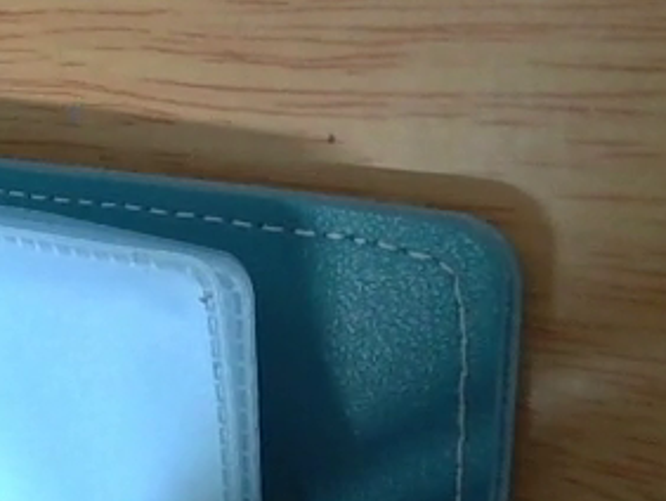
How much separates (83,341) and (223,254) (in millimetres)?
16

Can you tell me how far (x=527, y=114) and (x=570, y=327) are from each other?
0.02m

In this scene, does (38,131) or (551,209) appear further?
(38,131)

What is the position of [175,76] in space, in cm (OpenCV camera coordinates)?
(-1.4, -1.6, 8.4)

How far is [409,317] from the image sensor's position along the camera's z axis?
0.08 m

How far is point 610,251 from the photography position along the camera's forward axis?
71mm

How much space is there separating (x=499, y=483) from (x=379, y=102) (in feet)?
0.11

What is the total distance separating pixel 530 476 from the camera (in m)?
0.08

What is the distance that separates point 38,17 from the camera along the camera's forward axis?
0.09 m

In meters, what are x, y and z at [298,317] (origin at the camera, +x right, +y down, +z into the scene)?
(-0.003, 0.006, 0.080)

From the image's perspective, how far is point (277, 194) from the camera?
0.264ft

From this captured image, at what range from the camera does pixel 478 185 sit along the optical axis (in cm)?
7.4

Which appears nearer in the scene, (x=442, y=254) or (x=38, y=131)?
(x=442, y=254)

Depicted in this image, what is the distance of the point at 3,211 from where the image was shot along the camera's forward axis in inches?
3.86

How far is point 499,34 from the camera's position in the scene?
6.9cm

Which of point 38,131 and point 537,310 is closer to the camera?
point 537,310

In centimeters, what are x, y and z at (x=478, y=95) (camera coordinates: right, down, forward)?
(1.0, -1.1, 7.2)

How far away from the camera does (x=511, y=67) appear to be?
7.0 cm
